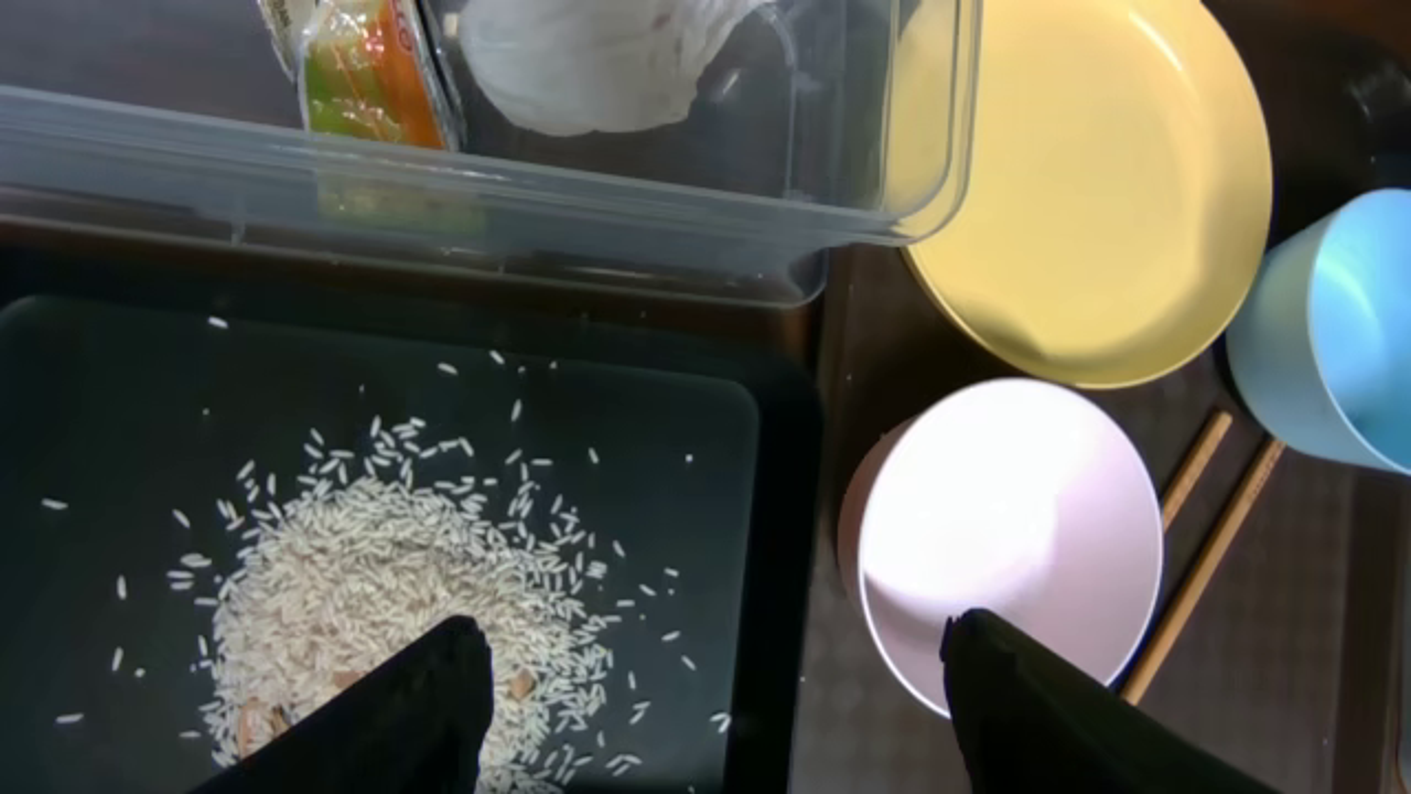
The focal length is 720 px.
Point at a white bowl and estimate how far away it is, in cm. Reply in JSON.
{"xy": [1010, 517], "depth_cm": 28.9}
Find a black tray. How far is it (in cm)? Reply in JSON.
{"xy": [120, 367], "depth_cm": 22.3}
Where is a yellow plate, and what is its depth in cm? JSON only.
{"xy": [1090, 263], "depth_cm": 30.8}
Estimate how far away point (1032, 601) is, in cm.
28.8
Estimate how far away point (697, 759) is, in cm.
26.4
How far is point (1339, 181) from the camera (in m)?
0.34
